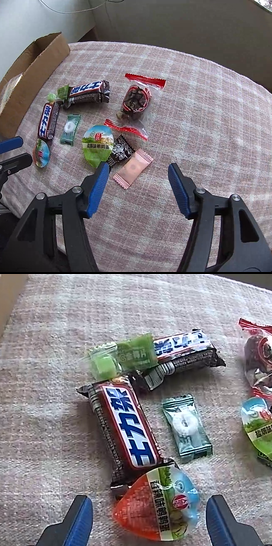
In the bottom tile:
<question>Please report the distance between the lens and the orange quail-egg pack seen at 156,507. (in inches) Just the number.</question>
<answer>5.5</answer>
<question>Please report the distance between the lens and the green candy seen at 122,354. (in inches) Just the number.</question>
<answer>7.1</answer>
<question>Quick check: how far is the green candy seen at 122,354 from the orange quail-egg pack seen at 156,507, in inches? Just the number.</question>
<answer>4.1</answer>
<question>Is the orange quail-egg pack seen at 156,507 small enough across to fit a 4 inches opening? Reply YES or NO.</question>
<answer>YES</answer>
